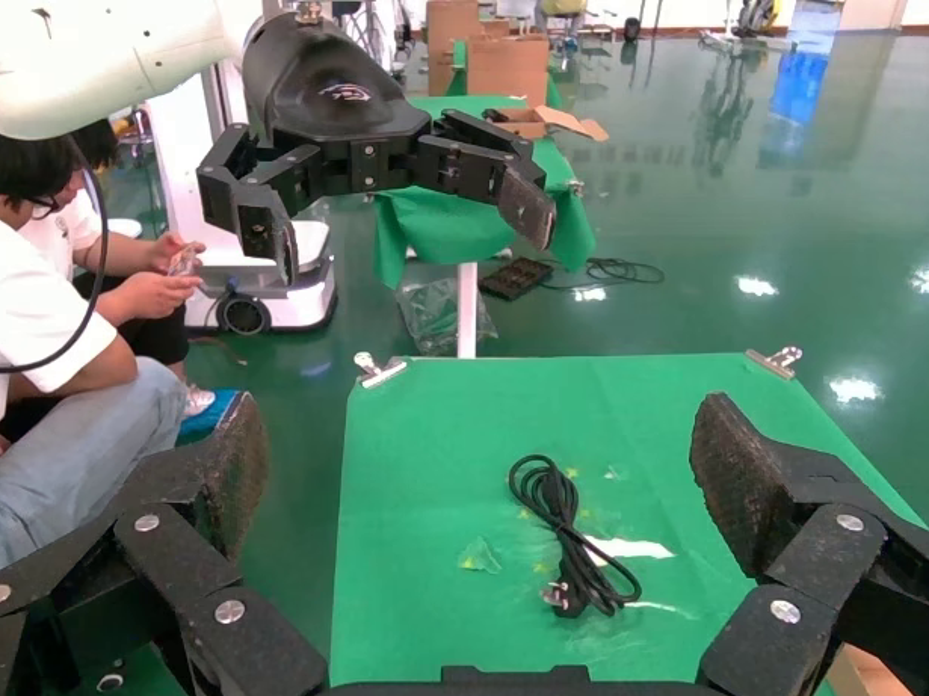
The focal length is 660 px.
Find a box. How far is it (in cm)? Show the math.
Location: (506, 59)
Edge pixels: (469, 70), (547, 70)
Span in the image = 547 − 469 = 78 px
True span ≈ 29.2 cm
Depth = focal length × true span ÷ span in the image = 660 × 29.2 ÷ 78 = 247.1 cm
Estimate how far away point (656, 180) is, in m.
3.473
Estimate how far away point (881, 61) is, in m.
5.187
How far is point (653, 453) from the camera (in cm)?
74.7
